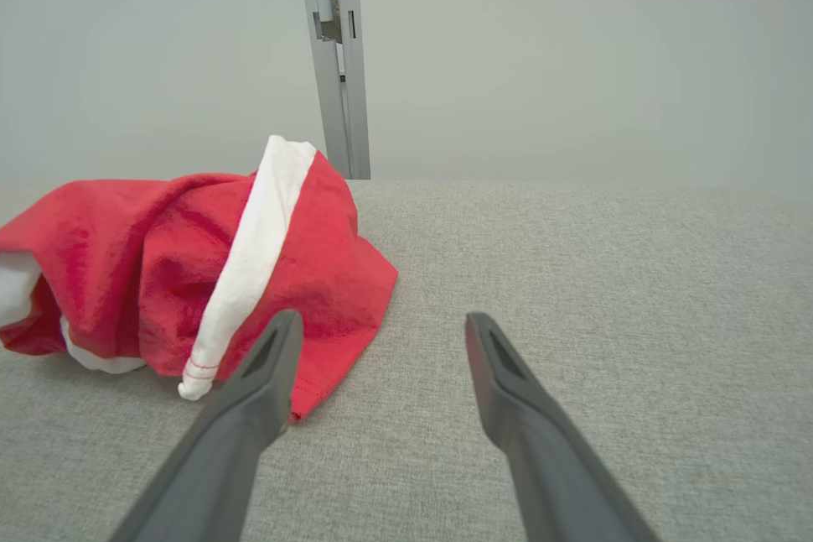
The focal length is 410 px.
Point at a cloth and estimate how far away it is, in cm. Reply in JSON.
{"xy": [142, 271], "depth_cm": 17.7}
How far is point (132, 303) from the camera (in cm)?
18.6
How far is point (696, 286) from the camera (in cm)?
25.7
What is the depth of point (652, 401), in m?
0.19
